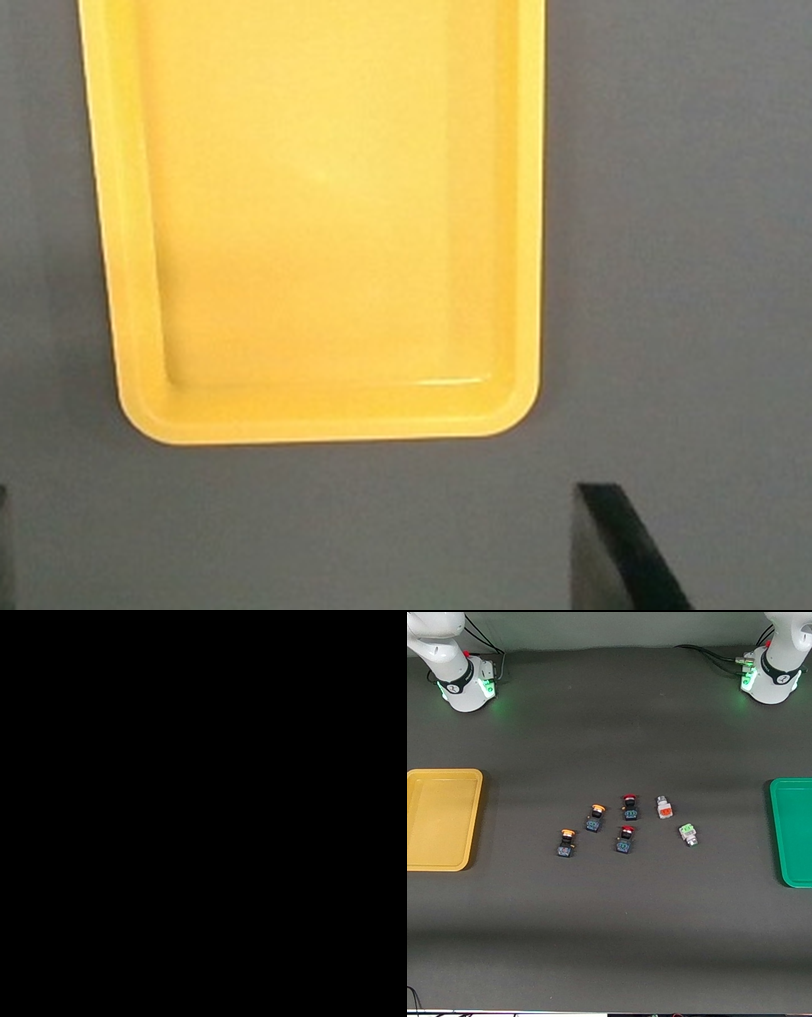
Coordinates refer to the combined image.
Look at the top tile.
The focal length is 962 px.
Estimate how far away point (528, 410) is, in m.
0.633
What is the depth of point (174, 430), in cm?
61.3
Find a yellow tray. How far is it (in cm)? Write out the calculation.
Location: (317, 167)
Edge pixels: (95, 176), (543, 163)
Size in pixels = √((543 - 95)² + (176 - 163)²) = 448 px
Physical size ≈ 26.7 cm
Distance = focal length × physical size / size in pixels = 962 × 26.7 / 448 = 57.3 cm
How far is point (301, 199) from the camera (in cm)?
60.0
